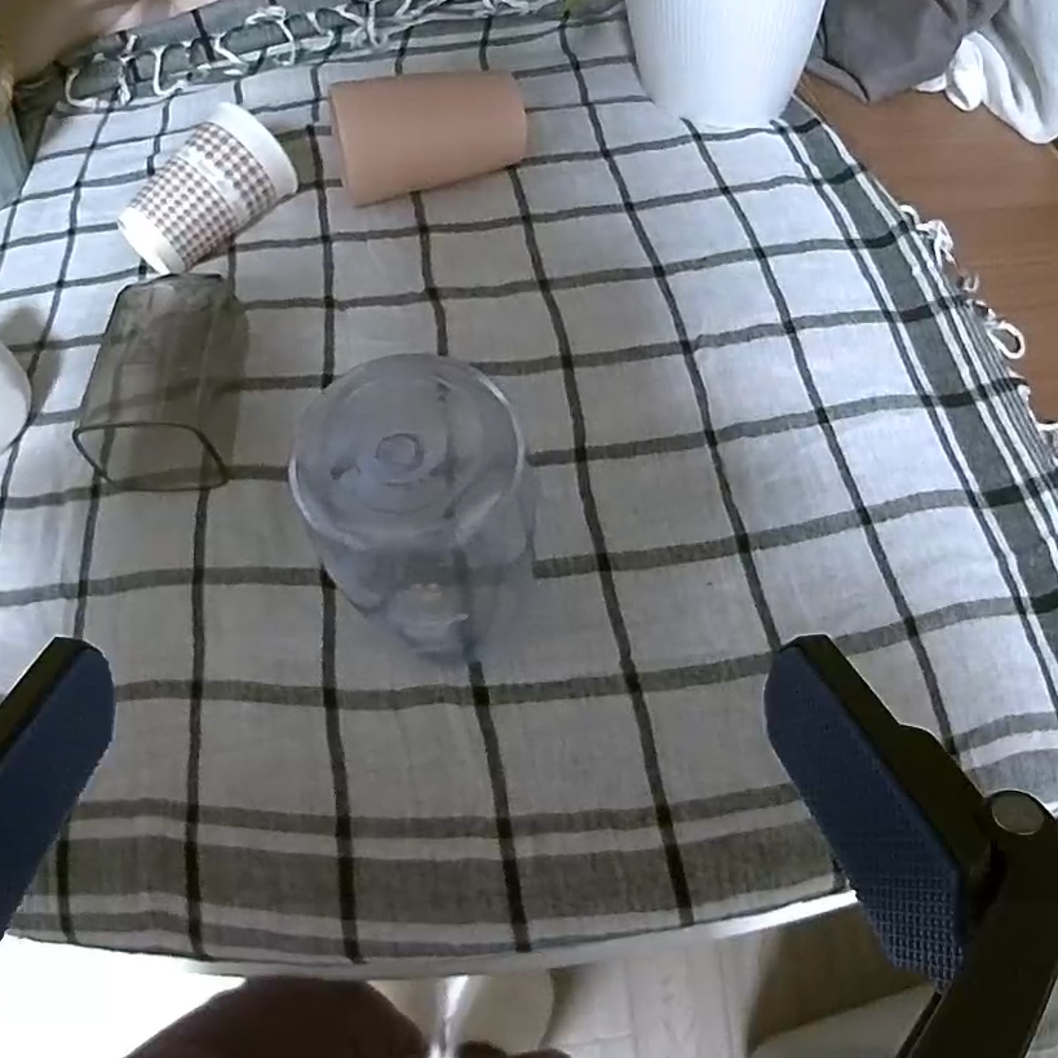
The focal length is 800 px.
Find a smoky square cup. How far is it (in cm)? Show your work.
Pixel: (167, 399)
Endpoints: (146, 491), (177, 274)
Apparent size = sqrt((177 - 146)**2 + (491 - 274)**2) = 219 px
Real size ~ 10.6 cm
Distance from the camera = focal length * real size / apparent size = 800 * 10.6 / 219 = 38.7 cm
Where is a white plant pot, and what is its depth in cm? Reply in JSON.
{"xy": [724, 4], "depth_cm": 39.0}
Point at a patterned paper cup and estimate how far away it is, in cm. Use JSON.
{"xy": [206, 200], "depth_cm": 42.1}
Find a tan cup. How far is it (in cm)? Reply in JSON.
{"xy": [426, 133], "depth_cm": 42.0}
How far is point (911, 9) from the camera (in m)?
0.42
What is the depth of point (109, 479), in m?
0.37
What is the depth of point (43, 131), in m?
0.58
